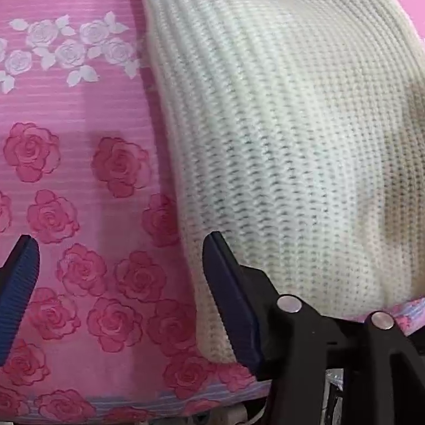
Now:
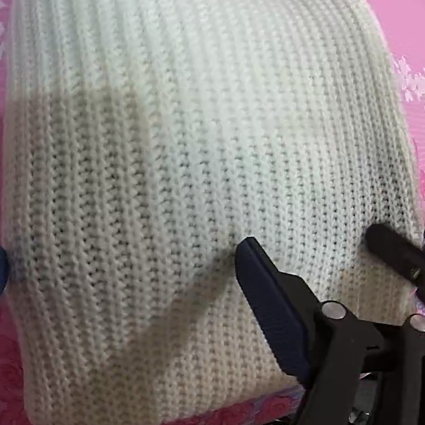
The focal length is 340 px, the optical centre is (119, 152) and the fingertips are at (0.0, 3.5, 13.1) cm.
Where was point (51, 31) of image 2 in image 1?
[200, 55]
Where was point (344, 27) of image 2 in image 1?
[388, 31]
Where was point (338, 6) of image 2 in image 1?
[382, 14]
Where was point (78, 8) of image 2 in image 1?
[216, 35]
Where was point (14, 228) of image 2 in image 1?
[189, 211]
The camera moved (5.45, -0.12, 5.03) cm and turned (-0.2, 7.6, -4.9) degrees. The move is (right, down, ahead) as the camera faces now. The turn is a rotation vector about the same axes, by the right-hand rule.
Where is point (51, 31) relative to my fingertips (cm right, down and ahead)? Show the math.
Match in image 1: (200, 55)
Lens distortion: too large to triangulate
Estimated depth ≈ 12.5 cm
Right of the camera ≈ -2.7 cm
Down from the camera ≈ -4.7 cm
Offset = (right, down, depth) - fingertips = (-2.7, -4.7, 12.5) - (0.0, 3.5, 13.1) = (-2.7, -8.2, -0.6) cm
Would closing now pinch that exact spot? no
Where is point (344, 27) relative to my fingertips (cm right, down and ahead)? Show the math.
Match in image 1: (388, 31)
Lens distortion: too large to triangulate
Estimated depth ≈ 14.8 cm
Right of the camera ≈ 12.4 cm
Down from the camera ≈ -6.9 cm
Offset = (right, down, depth) - fingertips = (12.4, -6.9, 14.8) - (0.0, 3.5, 13.1) = (12.4, -10.4, 1.7) cm
Would closing now pinch that exact spot? no
